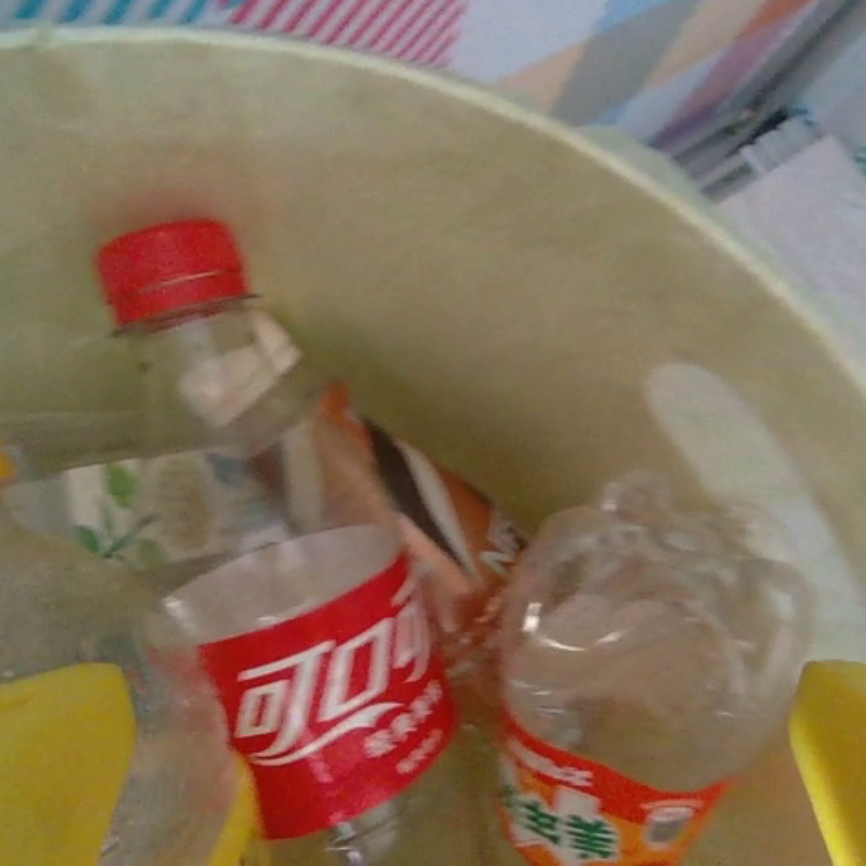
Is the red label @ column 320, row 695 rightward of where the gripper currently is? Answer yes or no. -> no
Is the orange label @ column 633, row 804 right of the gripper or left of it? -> right
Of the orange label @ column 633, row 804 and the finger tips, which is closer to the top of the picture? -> the finger tips
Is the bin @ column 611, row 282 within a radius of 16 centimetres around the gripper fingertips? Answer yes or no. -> yes
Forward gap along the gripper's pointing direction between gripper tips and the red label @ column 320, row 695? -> around 4.0 centimetres
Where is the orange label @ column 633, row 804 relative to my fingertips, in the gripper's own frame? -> right: 3.6 centimetres, down: 6.3 centimetres, forward: 3.1 centimetres
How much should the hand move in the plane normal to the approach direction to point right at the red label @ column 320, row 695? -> left: 2.8 centimetres, down: 4.1 centimetres
